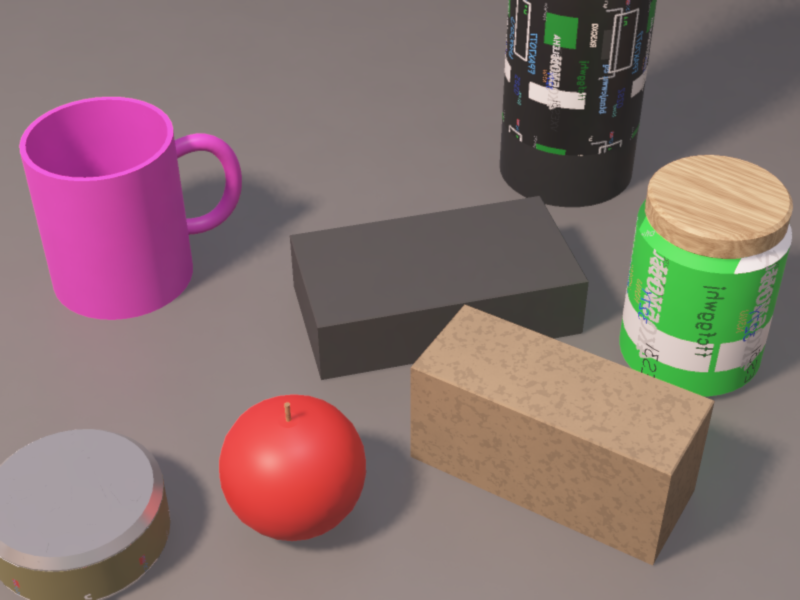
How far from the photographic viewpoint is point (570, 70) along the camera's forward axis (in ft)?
2.421

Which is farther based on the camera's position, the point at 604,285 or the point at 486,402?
the point at 604,285

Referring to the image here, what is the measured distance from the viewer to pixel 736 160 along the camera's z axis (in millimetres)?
648

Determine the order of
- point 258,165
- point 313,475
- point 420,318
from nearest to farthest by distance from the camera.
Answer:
point 313,475 < point 420,318 < point 258,165

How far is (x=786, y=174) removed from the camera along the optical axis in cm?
82.9

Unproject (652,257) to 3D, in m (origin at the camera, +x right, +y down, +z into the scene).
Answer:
(0.127, -0.021, 0.629)

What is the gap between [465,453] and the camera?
24.23 inches

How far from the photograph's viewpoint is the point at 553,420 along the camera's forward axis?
572 millimetres

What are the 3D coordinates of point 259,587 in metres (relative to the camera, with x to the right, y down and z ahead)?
(-0.065, 0.133, 0.582)

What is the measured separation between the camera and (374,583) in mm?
583

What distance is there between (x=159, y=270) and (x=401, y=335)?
0.484 ft

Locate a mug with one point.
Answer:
[122,216]

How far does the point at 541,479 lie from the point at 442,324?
11.9cm

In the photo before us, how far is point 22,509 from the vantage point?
0.572m

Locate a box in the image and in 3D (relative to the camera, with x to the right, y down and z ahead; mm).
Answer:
(428, 278), at (16, -12, 687)

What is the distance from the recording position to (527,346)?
1.998 ft

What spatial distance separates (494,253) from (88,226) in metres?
0.223

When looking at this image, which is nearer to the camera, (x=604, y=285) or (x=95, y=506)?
(x=95, y=506)

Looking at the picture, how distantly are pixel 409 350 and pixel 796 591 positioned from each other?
23.3 cm
